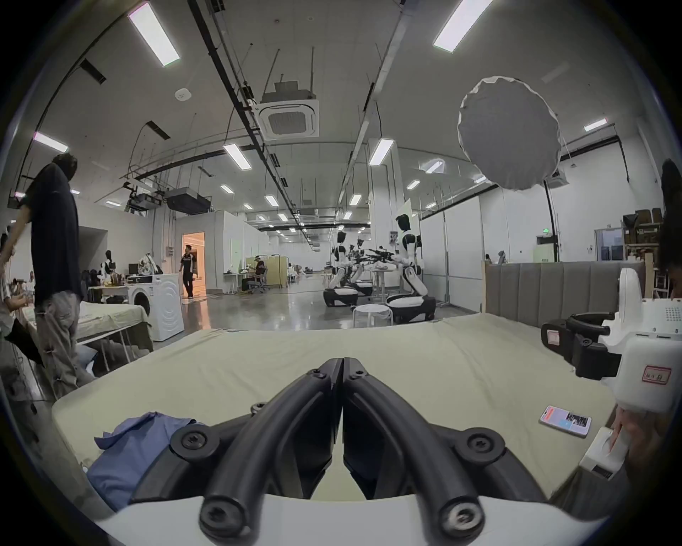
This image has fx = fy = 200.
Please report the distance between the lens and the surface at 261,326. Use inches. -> 116.1
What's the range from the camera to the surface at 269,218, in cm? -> 818.6
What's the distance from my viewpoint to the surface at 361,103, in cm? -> 421.1
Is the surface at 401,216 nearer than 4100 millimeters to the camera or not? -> yes
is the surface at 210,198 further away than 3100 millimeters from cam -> yes
